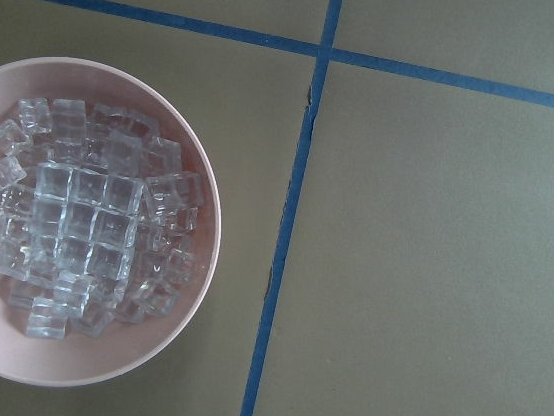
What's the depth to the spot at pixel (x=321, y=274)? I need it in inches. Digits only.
14.9
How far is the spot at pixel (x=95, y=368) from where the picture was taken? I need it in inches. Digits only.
11.8
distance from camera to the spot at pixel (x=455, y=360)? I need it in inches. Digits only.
15.1
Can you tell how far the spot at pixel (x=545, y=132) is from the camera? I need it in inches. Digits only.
15.0
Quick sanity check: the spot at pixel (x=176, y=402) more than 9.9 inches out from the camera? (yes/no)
yes
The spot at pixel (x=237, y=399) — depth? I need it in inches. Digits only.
15.0
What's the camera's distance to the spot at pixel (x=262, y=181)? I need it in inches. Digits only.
14.7
